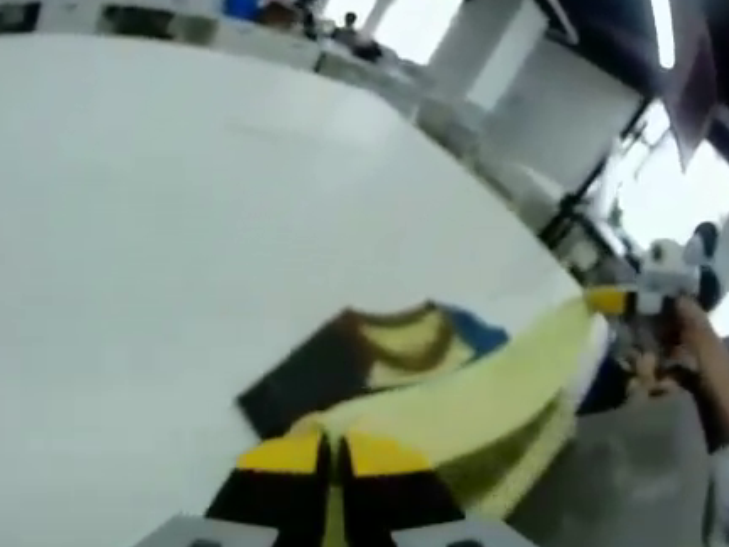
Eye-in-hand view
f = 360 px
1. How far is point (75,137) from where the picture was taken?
0.291 meters.
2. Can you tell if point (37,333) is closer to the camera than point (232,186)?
Yep.
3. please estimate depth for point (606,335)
0.654 meters.
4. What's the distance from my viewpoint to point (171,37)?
2.255 meters.
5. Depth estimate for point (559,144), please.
4.057 meters.
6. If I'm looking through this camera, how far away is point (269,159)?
0.458 meters.
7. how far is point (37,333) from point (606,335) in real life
0.900 meters.
